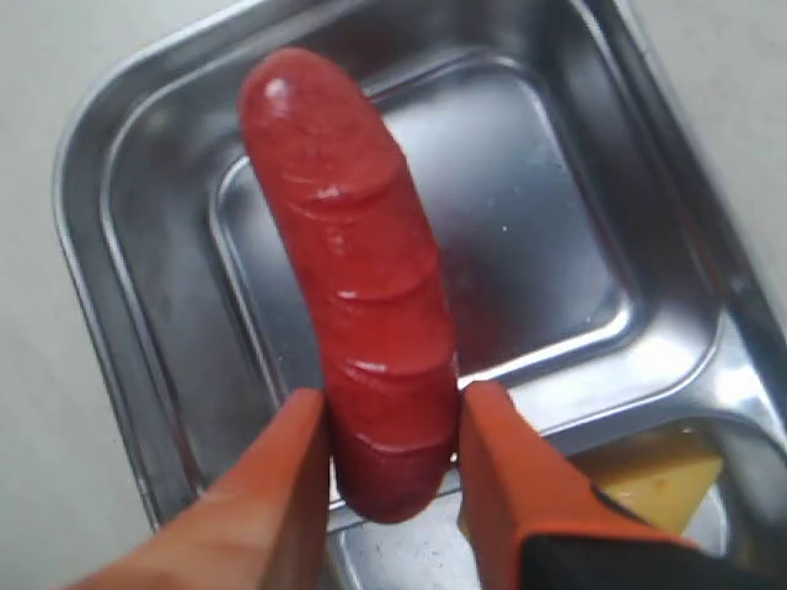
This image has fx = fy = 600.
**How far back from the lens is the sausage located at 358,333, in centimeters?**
I'd say 10 cm.

